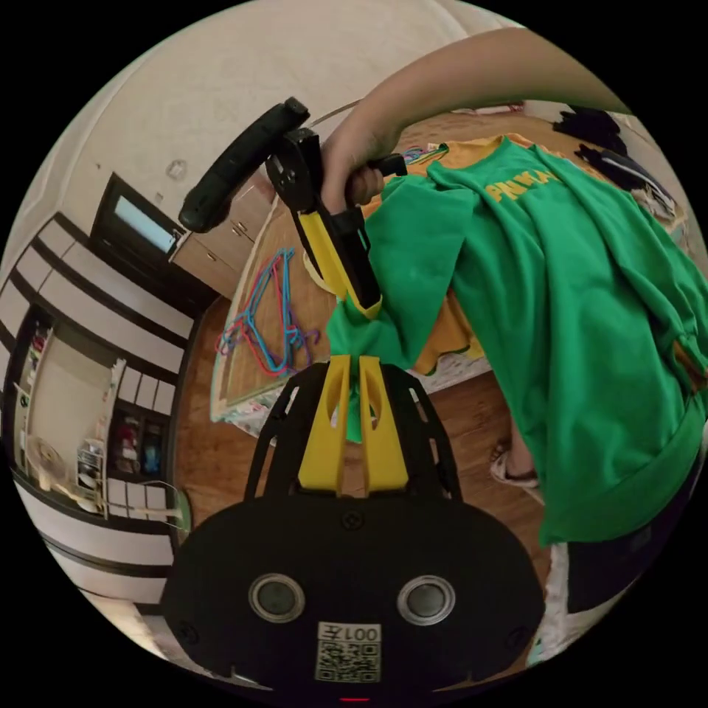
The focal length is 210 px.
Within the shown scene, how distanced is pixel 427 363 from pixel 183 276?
2983 mm

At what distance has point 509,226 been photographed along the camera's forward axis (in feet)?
0.533

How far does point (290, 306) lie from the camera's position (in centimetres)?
42.3

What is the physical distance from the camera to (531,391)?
16.2 centimetres

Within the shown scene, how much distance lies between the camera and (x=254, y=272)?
654mm

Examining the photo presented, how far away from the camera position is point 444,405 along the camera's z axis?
692 millimetres

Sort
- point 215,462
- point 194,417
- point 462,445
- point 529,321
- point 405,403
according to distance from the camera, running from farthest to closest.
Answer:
point 194,417 > point 215,462 > point 462,445 > point 529,321 > point 405,403

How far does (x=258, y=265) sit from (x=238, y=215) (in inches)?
44.38

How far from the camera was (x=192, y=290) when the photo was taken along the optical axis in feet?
6.939

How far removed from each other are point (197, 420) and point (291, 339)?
1901 mm

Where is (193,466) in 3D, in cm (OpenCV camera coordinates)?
(-144.9, 95.2, 132.2)

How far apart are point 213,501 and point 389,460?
1785 millimetres

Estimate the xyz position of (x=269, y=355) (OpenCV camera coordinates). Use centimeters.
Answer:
(-17.3, -0.6, 38.2)

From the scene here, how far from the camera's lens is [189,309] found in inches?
88.30

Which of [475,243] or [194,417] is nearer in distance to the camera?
[475,243]

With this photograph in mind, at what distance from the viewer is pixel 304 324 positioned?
1.255ft

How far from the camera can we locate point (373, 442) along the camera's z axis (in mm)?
73

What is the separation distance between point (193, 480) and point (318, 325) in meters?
1.980

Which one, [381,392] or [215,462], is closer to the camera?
[381,392]

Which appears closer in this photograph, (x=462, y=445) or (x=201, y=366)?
(x=462, y=445)

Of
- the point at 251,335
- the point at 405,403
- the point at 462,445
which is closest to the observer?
the point at 405,403

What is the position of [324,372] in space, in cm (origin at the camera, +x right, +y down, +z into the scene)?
(-1.8, 0.8, 10.7)

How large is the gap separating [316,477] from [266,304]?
1.713 ft
